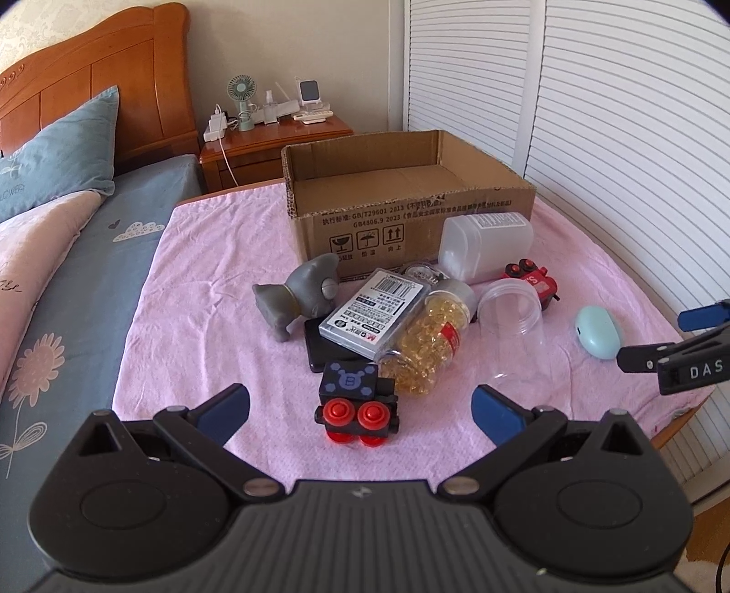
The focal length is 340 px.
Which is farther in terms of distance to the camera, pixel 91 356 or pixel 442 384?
pixel 91 356

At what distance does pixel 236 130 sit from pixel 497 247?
3.602ft

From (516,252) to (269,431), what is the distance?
266 millimetres

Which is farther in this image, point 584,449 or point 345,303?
point 345,303

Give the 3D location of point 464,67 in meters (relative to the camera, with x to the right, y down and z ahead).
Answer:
(0.316, -0.728, 0.813)

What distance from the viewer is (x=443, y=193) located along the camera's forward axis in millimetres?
289

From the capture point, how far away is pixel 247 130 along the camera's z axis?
1024mm

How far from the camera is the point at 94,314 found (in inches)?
16.73

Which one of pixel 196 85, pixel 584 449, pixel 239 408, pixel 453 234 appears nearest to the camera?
pixel 584 449

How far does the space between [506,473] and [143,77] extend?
1310 millimetres

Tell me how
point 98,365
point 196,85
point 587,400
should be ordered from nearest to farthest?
point 587,400
point 98,365
point 196,85

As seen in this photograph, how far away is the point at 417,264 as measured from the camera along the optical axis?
0.327 m

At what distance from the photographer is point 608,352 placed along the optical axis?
0.235 meters

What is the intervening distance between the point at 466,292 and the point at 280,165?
887 mm

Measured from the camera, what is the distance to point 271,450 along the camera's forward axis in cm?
20.8

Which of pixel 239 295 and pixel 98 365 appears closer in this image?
pixel 239 295

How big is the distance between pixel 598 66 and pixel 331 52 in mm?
1049

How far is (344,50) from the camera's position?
1.078 meters

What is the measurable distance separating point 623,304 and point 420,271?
0.766 feet

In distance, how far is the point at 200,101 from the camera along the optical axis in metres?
1.011

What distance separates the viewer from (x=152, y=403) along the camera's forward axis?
0.763ft

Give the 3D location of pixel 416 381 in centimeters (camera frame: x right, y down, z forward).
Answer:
(3.8, 5.1, 22.7)

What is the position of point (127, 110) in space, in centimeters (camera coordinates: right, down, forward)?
(-79.5, -66.7, 80.5)
